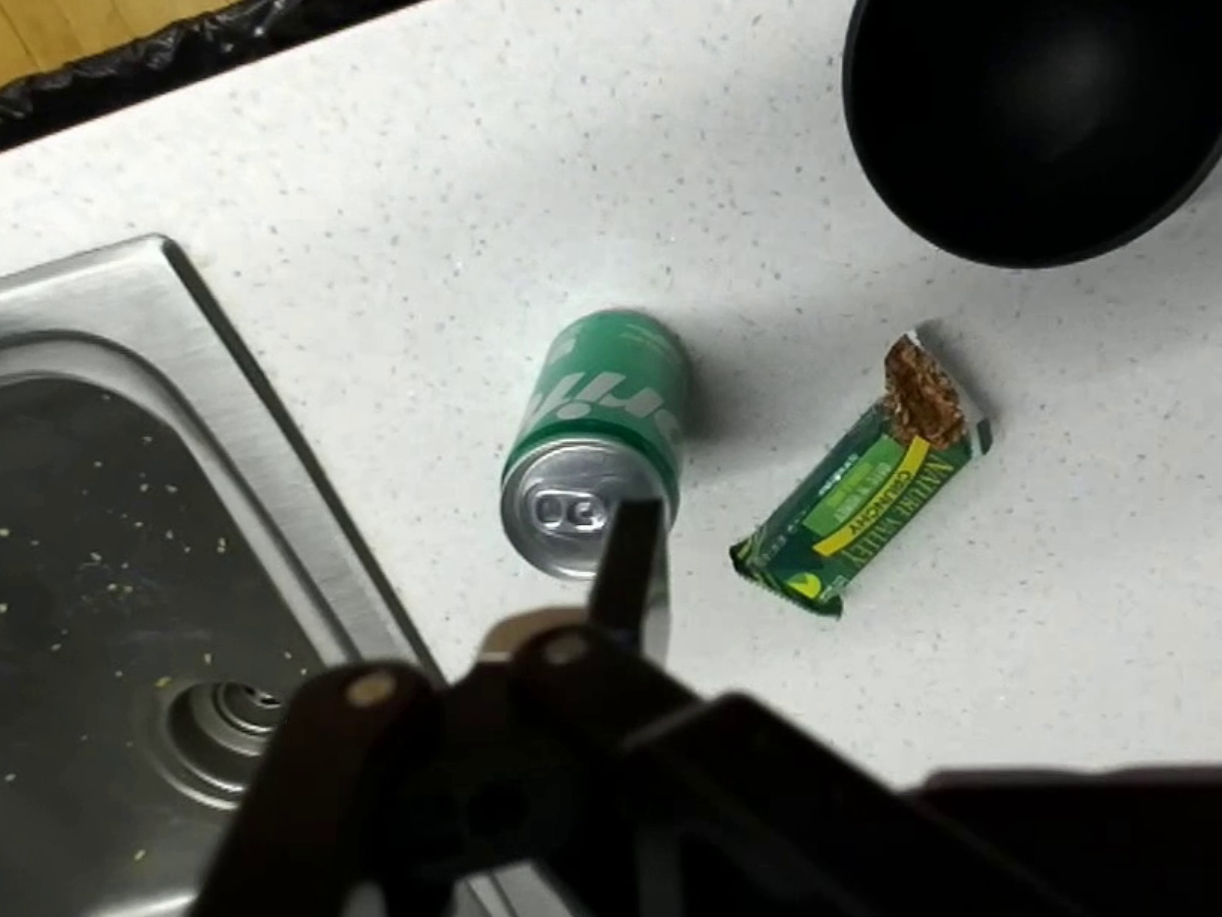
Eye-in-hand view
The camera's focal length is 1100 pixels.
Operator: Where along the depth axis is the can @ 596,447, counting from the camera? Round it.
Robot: About 0.34 m.
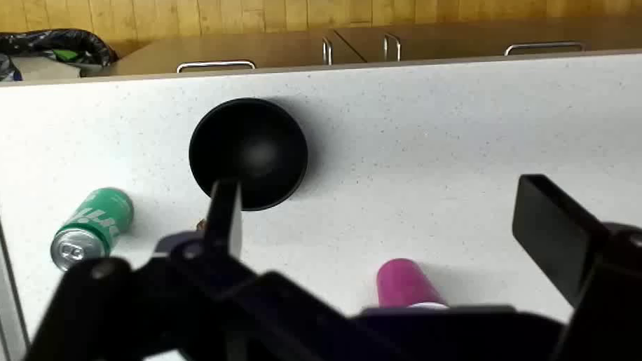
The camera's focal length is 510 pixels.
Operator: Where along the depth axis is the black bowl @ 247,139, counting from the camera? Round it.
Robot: About 0.58 m.
